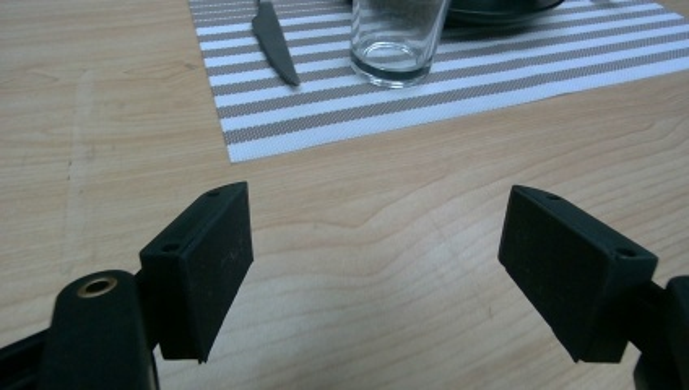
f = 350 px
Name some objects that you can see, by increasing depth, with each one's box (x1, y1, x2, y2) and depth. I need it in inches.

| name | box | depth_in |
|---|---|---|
| clear drinking glass | [351, 0, 450, 88] | 8.6 |
| table knife | [252, 0, 301, 86] | 10.6 |
| striped placemat | [190, 0, 689, 161] | 11.6 |

